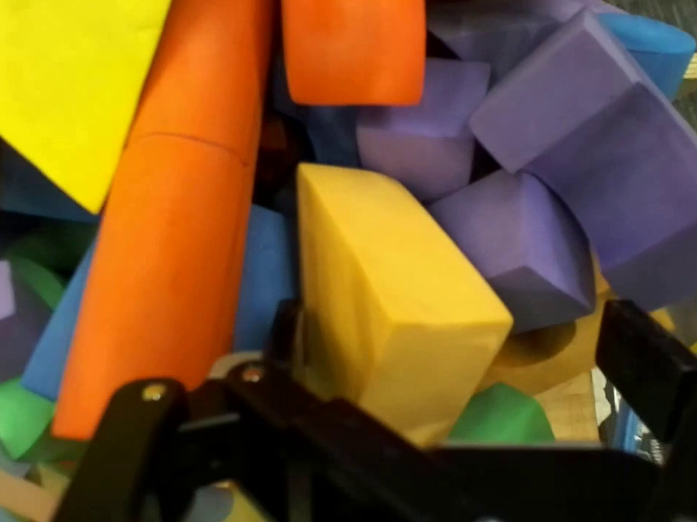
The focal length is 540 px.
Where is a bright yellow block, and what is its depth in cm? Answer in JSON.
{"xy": [406, 315], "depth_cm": 12.0}
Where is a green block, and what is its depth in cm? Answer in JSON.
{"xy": [503, 418], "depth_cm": 16.6}
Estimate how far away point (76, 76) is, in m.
0.131
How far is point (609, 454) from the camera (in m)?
0.093
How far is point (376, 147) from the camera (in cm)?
17.2
